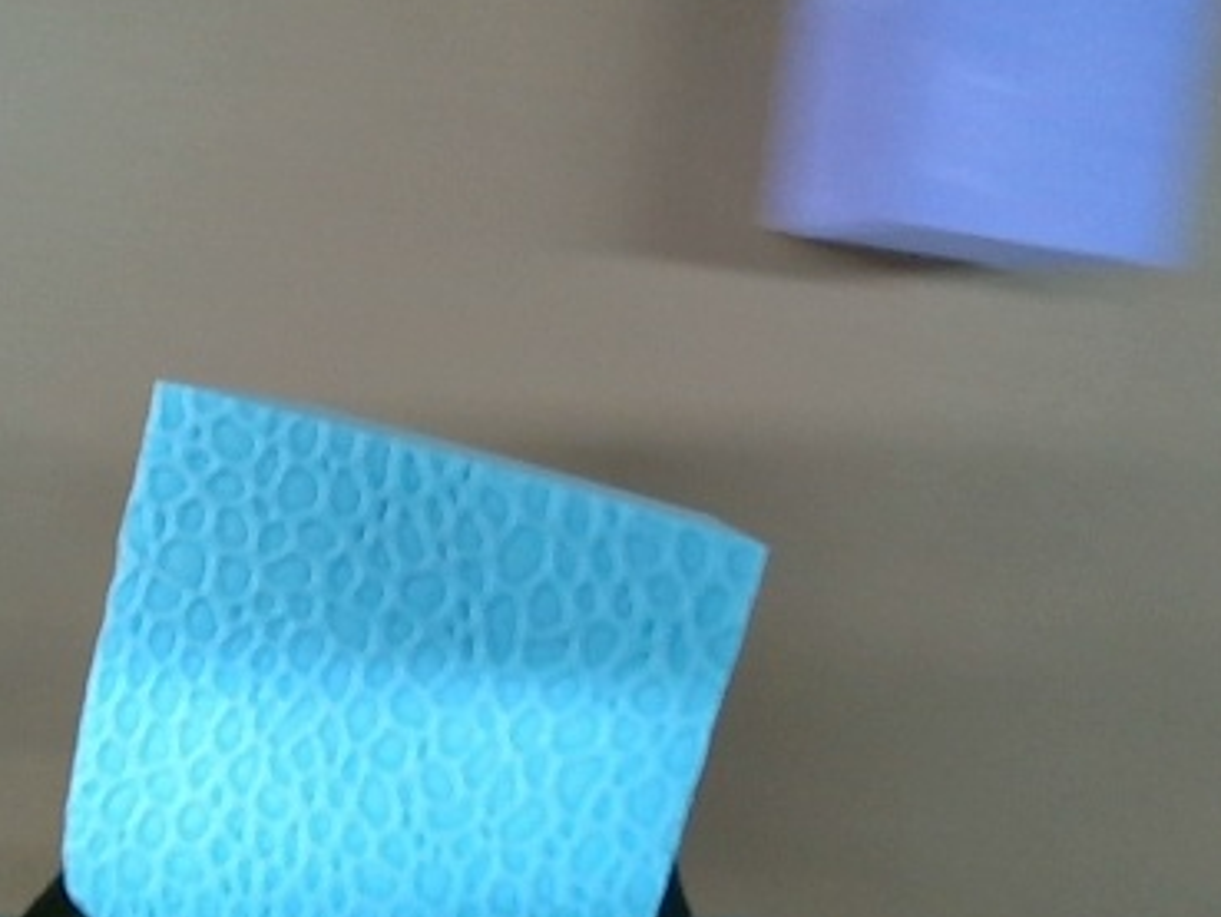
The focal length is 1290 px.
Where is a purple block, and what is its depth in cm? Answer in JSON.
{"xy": [994, 84], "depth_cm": 24.9}
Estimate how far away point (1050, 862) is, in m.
0.328
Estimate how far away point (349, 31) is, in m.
0.290
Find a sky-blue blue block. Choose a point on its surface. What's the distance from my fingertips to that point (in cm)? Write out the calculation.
Where the fingertips would meet: at (393, 855), depth ~ 16.4 cm
Sky-blue blue block: at (408, 683), depth ~ 12.1 cm
Ahead = object depth - fingertip depth = 12.1 - 16.4 = -4.3 cm
Right of the fingertips ~ 0.4 cm
Down from the fingertips ~ -3.2 cm
Straight-line distance = sqrt(ahead**2 + right**2 + down**2) = sqrt((-4.3)**2 + 0.4**2 + (-3.2)**2) = 5.4 cm
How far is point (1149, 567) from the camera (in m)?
0.324
